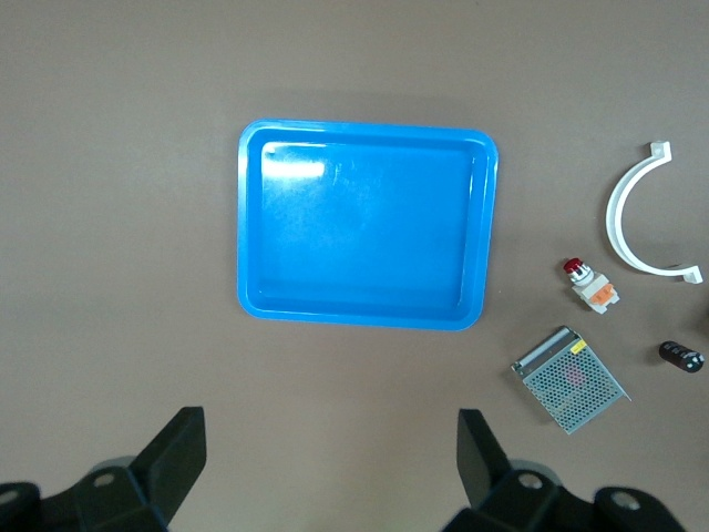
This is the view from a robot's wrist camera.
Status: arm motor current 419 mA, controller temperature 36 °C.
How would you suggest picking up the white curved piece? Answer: Grip it gently near the middle of its curve so it stays balanced and doesn't get bent.
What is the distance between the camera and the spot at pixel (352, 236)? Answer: 23.4 inches
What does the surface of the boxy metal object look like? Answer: It is covered in a grid of many small holes.
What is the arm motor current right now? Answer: 419 mA
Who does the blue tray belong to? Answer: I can't tell from the photo who owns the tray.
